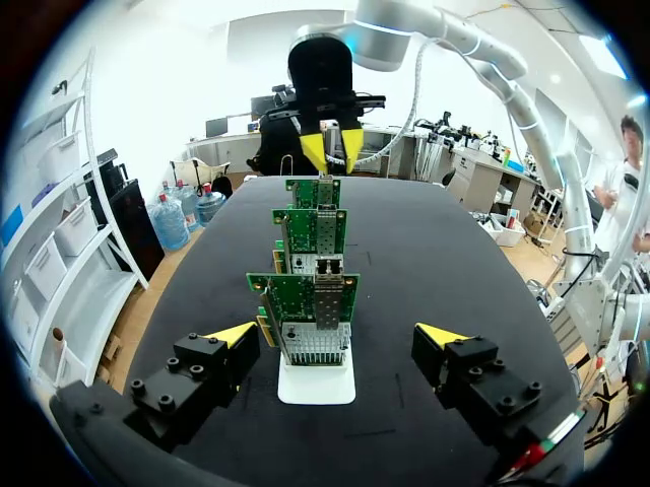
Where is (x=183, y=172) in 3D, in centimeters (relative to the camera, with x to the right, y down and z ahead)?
(-147.9, -73.4, 160.4)

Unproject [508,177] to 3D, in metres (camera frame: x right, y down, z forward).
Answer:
(1.956, -0.804, 1.723)

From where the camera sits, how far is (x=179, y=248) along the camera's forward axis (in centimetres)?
148.2

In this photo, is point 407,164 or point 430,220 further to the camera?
point 407,164

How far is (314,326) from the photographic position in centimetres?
14.2

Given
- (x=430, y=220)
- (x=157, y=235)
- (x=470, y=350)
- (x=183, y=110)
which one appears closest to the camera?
(x=470, y=350)

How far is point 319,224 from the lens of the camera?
6.95 inches

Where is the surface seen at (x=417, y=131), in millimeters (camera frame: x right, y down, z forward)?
(1037, -1464, 2246)

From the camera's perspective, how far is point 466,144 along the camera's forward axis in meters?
1.706

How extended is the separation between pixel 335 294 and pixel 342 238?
94mm

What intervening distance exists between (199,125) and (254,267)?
9.827 feet

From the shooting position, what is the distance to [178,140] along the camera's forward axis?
5.821 feet

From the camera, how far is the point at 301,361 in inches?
6.91

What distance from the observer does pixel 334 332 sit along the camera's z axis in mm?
144

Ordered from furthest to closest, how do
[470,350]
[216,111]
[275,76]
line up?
[216,111] > [275,76] > [470,350]

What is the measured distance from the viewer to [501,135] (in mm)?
2098

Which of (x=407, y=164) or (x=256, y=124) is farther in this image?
(x=407, y=164)

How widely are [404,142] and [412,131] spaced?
0.968 ft

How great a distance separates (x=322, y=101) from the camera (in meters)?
0.206

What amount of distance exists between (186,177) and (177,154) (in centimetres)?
60.8

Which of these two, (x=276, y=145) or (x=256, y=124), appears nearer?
(x=276, y=145)

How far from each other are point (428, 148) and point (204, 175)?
8.139 feet

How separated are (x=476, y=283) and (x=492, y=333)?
10.7 cm
